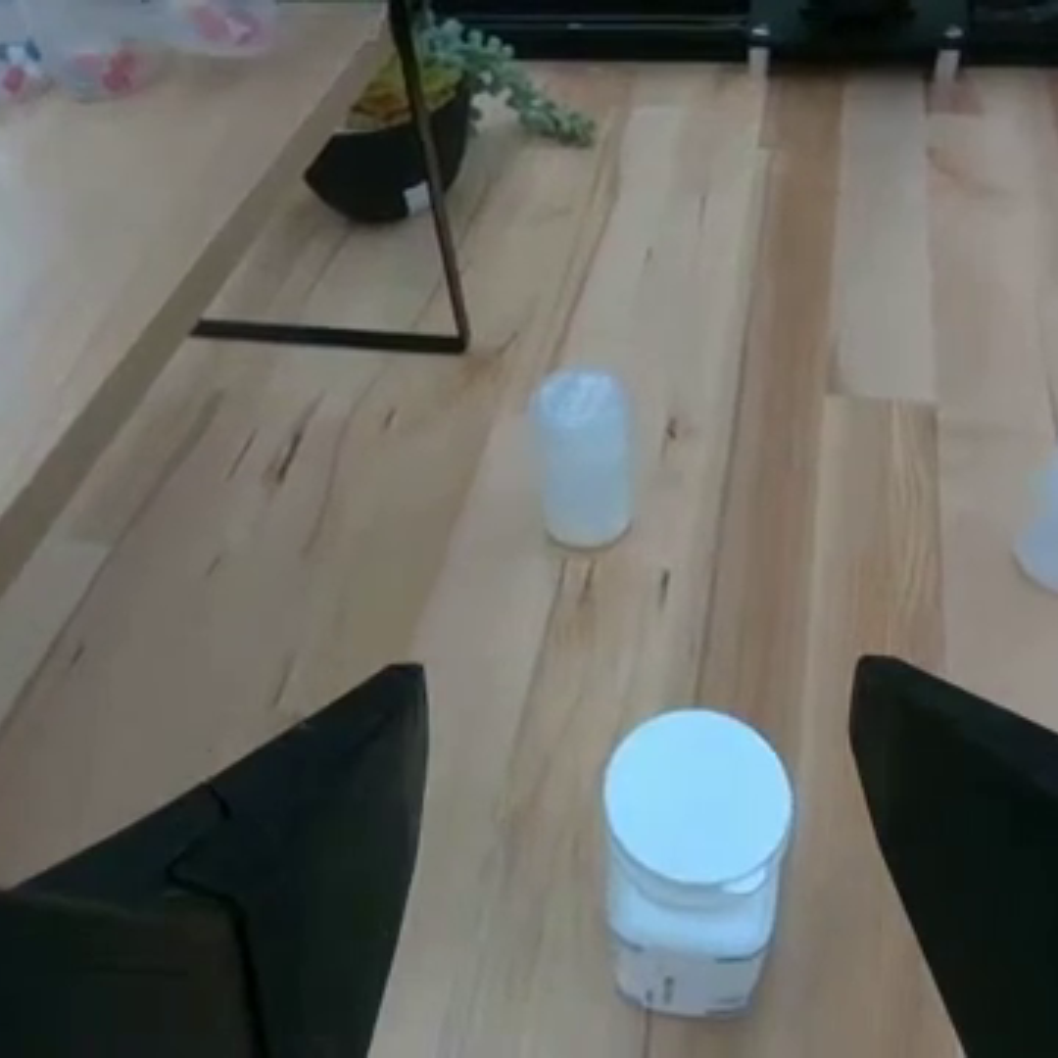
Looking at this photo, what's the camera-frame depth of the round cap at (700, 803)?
The camera is 197 millimeters from the round cap at (700, 803).

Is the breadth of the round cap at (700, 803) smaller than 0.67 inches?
No.

